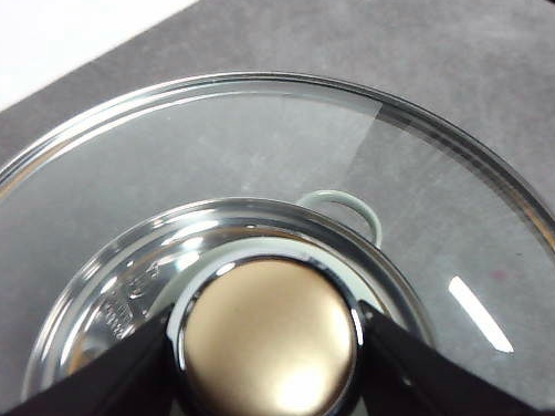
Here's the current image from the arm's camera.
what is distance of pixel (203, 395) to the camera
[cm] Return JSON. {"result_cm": 10}
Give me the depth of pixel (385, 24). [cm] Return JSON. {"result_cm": 71}
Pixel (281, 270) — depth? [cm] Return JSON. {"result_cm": 11}
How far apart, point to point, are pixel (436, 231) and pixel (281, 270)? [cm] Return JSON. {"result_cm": 44}
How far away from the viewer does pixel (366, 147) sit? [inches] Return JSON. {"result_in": 23}
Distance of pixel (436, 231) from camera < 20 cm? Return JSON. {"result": false}
